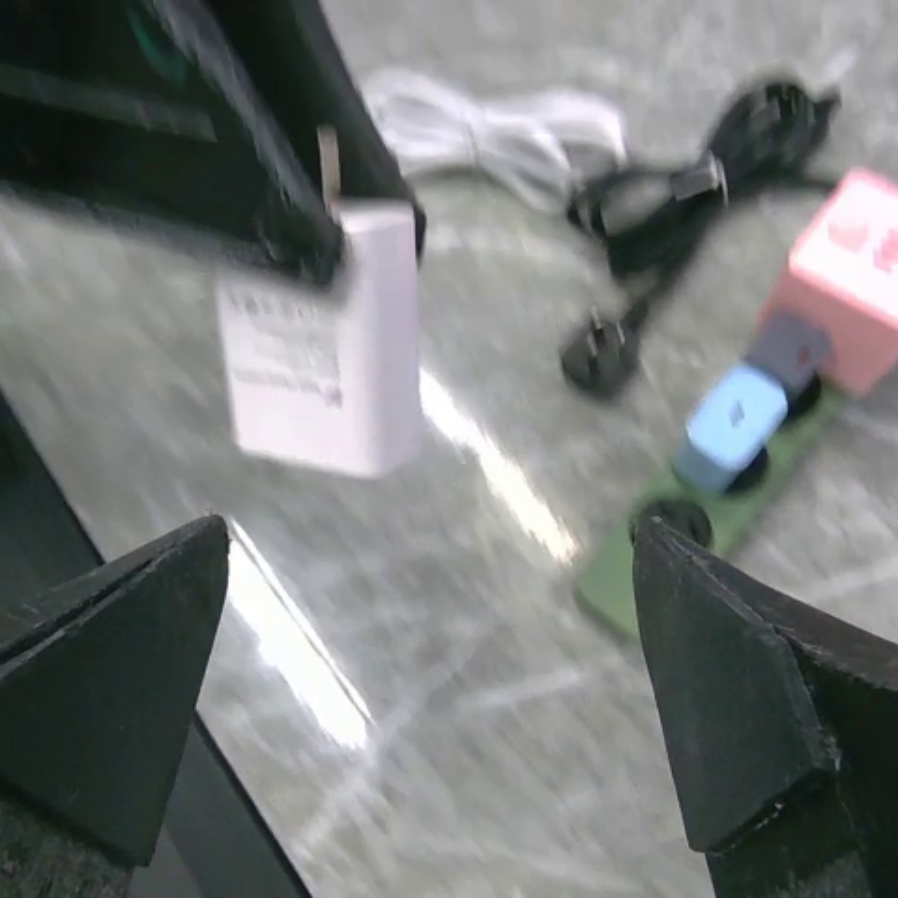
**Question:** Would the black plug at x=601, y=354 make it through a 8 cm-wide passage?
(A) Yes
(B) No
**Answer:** A

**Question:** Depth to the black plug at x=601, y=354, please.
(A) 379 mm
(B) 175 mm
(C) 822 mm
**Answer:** A

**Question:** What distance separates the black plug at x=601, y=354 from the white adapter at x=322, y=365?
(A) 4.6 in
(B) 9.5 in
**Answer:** B

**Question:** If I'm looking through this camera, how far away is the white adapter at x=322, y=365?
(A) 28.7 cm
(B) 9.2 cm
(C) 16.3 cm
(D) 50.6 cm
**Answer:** C

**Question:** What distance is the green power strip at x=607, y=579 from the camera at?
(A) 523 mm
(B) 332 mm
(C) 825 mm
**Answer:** B

